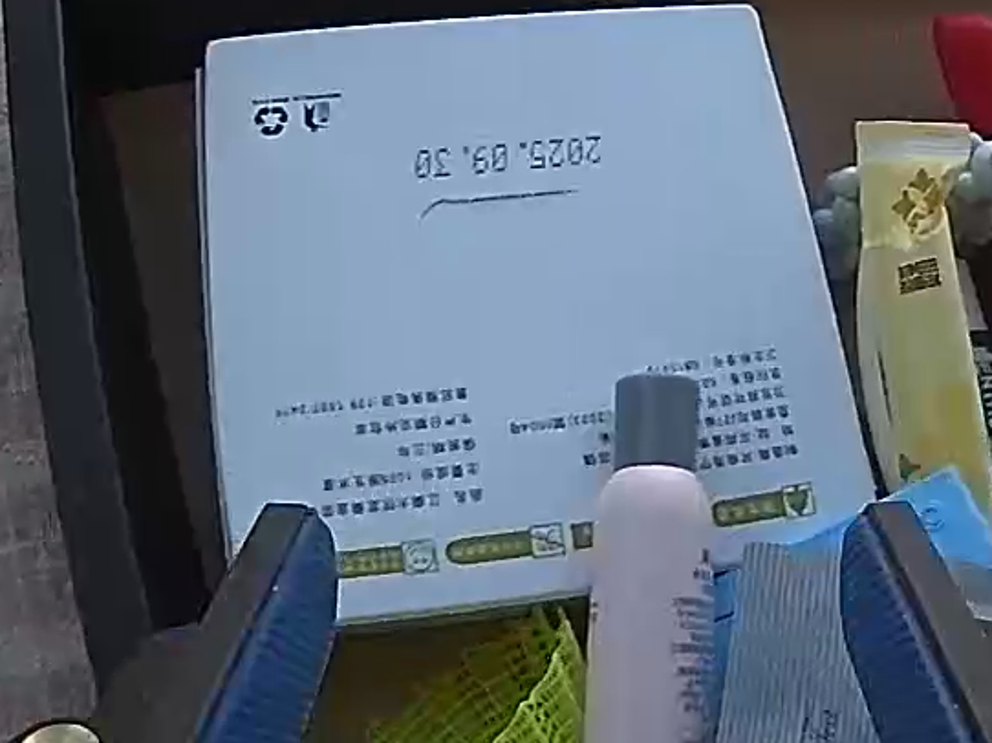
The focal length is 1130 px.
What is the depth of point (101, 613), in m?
0.16
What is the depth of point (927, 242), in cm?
20.9
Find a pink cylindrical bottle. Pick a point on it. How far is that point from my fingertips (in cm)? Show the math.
Where the fingertips would meet: at (589, 521), depth ≈ 13.1 cm
Pink cylindrical bottle: at (654, 506), depth ≈ 17.9 cm
Forward = object depth − fingertip depth = 17.9 − 13.1 = 4.8 cm
Right of the fingertips ≈ 1.0 cm
Down from the fingertips ≈ 1.0 cm
Total distance = √(forward² + right² + down²) = √(4.8² + 1.0² + 1.0²) = 5.0 cm
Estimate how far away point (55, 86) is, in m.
0.20
